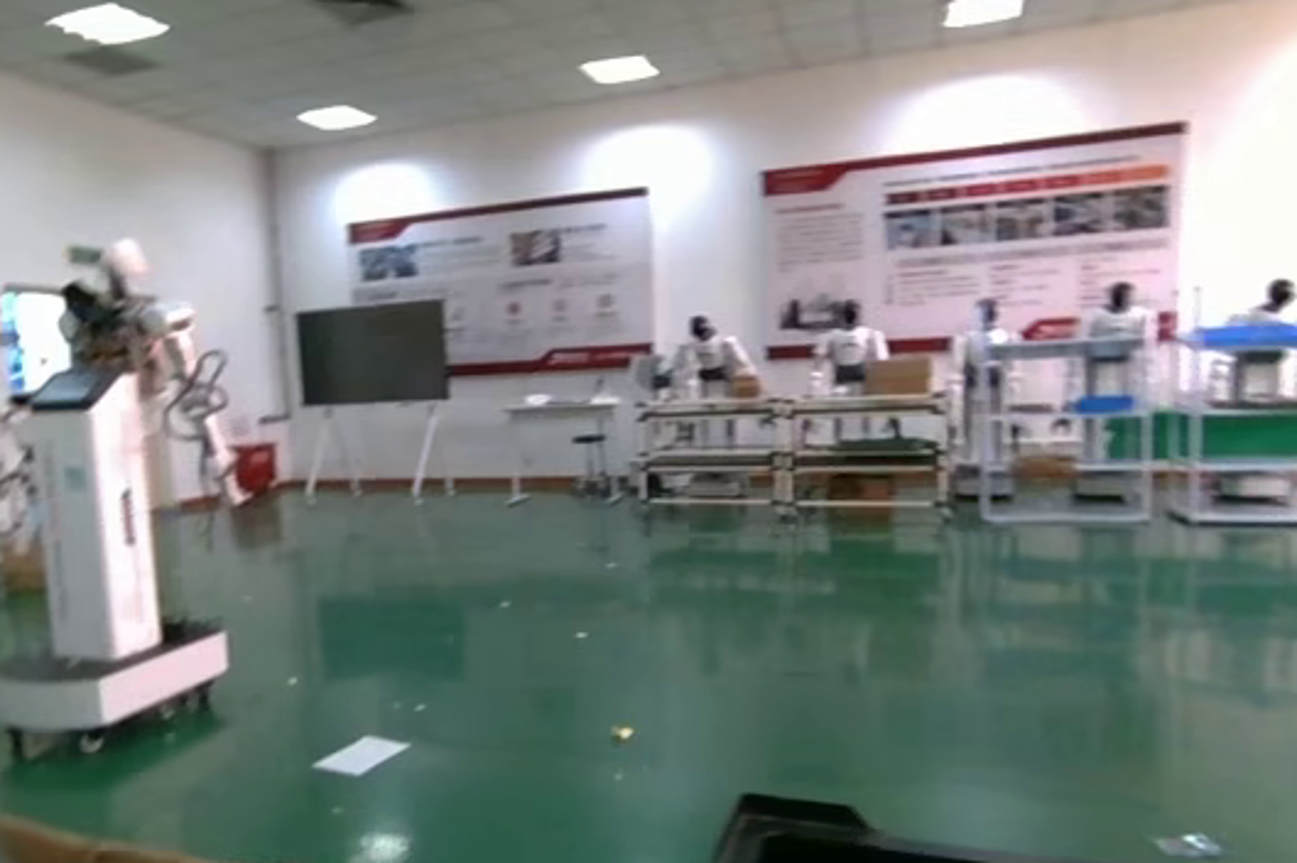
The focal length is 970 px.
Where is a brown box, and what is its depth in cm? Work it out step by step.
Position in the image: (901, 376)
Opposite edges: (866, 376), (932, 376)
Apparent size = 932 − 866 = 66 px
Physical size ≈ 40.9 cm
Distance = focal length × physical size ÷ apparent size = 970 × 40.9 ÷ 66 = 601.1 cm
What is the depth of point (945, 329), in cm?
673.4
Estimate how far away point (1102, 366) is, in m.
5.725
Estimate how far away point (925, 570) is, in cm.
476.5
